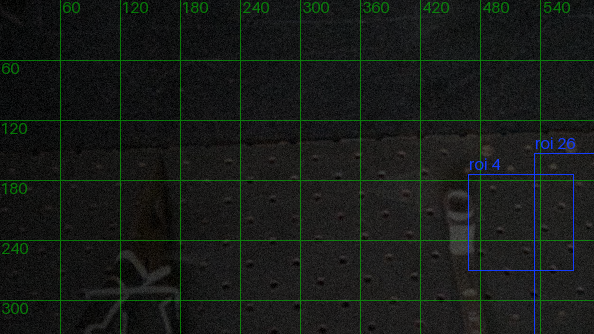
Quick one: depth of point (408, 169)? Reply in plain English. Roughly 0.370 metres from the viewpoint.
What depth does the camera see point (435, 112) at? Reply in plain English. It's 0.364 metres away.
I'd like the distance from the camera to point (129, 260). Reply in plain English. It's 0.323 metres away.
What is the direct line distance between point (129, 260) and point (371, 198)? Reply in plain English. The distance is about 0.139 metres.
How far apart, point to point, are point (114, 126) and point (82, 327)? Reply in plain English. My estimate is 0.132 metres.
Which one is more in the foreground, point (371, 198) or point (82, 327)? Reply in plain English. I'd say point (82, 327).
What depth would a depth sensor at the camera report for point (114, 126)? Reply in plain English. Close to 0.377 metres.
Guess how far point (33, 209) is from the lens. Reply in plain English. The camera is 0.372 metres from point (33, 209).
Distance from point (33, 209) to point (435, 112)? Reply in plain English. Straight line: 0.243 metres.
